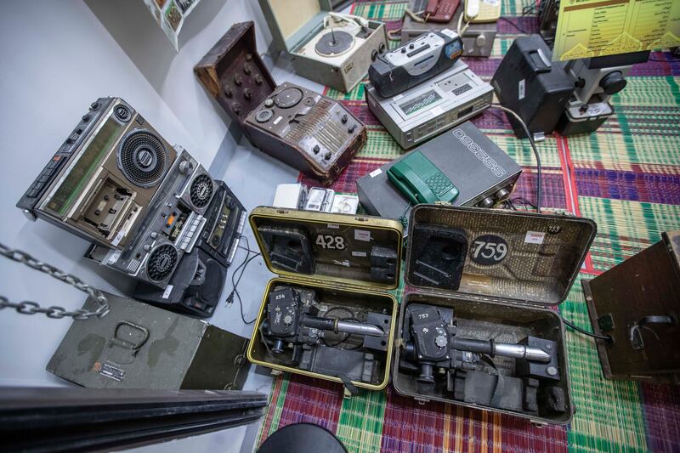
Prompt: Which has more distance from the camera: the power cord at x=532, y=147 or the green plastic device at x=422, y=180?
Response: the power cord

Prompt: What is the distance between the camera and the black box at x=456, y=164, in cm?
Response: Maybe 113.1 cm.

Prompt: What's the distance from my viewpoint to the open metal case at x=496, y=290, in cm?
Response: Its depth is about 98.9 cm.

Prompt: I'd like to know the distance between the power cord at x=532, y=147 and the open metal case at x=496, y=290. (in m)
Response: Somewhere around 0.584 m.

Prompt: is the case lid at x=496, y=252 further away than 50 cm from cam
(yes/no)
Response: Yes

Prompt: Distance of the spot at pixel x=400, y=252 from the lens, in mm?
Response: 927 mm or so.

